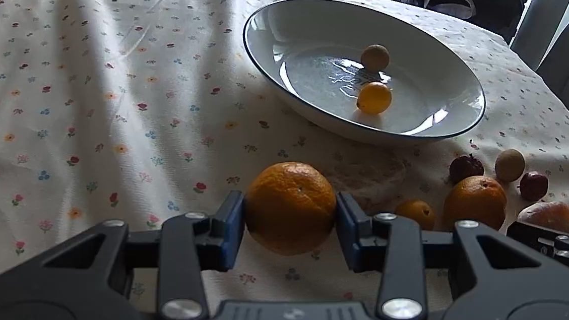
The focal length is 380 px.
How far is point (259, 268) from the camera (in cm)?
17.1
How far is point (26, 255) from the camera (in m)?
0.140
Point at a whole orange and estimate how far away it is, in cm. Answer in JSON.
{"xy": [291, 206], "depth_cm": 12.4}
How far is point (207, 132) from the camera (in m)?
0.238
